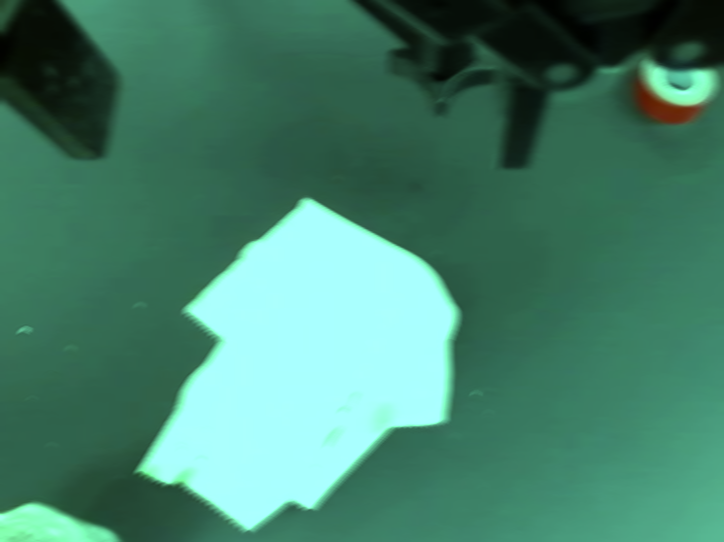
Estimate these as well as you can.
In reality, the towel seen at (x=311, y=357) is 140 millimeters wide.
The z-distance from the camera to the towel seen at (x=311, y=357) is 431 millimeters.
